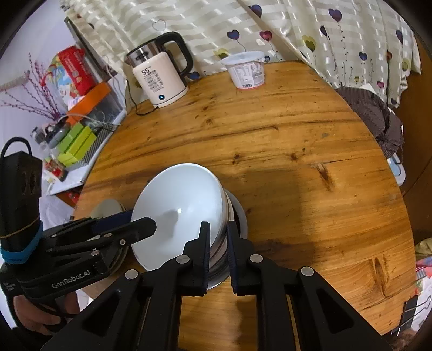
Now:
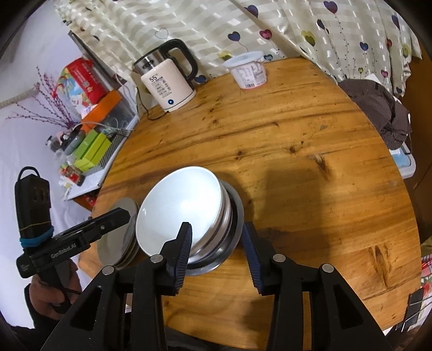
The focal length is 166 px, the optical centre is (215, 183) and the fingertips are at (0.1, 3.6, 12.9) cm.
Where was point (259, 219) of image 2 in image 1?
[260, 230]
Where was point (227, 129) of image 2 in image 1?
[222, 130]
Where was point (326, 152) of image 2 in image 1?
[328, 161]
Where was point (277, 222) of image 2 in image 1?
[279, 234]
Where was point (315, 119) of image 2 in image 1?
[316, 125]
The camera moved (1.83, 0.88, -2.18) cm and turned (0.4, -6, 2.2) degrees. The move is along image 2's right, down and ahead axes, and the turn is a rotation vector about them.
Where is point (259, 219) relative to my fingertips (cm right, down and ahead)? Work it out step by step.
In image 1: (260, 230)
Lens distortion: small
Without the rotation = (260, 230) rotated by (-0.4, 6, -2.2) degrees = (281, 231)
Disparity in x = 281 - 259 = 22 px
Pixels from centre = 281 - 215 = 66 px
Depth = (focal length * move right - pixels from centre * move ahead) / disparity = (166 * 1.83 - 66 * (-2.18)) / 22 = (303.78 - (-143.88)) / 22 = 447.66 / 22 = 20.3 cm
Right of the camera ~ 5.7 cm
Down from the camera ~ 4.6 cm
From the fingertips = (right, down, depth) - fingertips = (5.7, 4.6, 20.3) - (0.1, 3.6, 12.9) = (5.6, 1.0, 7.4) cm
Would the fingertips close on that exact spot? no
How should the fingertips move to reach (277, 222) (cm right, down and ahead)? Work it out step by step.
In image 1: (279, 234)
Lens distortion: small
Without the rotation = (279, 234) rotated by (-0.4, 6, -2.2) degrees = (302, 235)
Disparity in x = 302 - 277 = 25 px
Pixels from centre = 302 - 215 = 87 px
Depth = (focal length * move right - pixels from centre * move ahead) / disparity = (166 * 1.83 - 87 * (-2.18)) / 25 = (303.78 - (-189.66)) / 25 = 493.44 / 25 = 19.7 cm
Right of the camera ~ 7.9 cm
Down from the camera ~ 5.0 cm
From the fingertips = (right, down, depth) - fingertips = (7.9, 5.0, 19.7) - (0.1, 3.6, 12.9) = (7.8, 1.4, 6.8) cm
Would the fingertips close on that exact spot? no
